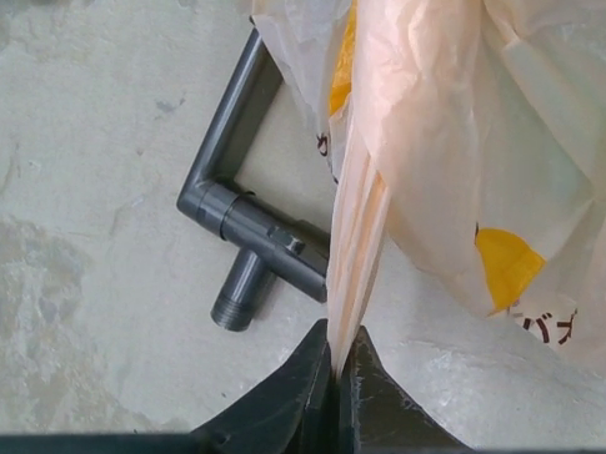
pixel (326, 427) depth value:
10.5cm
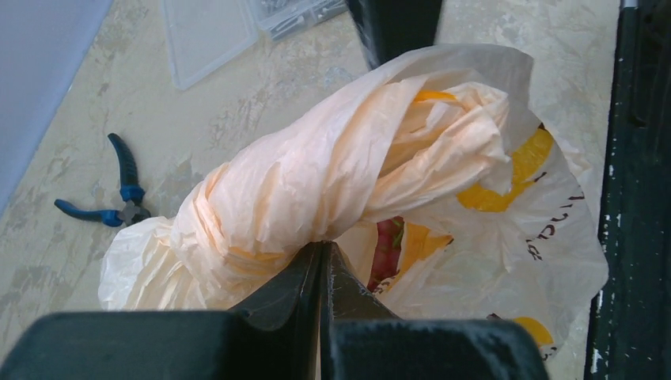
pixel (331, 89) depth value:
39.6cm
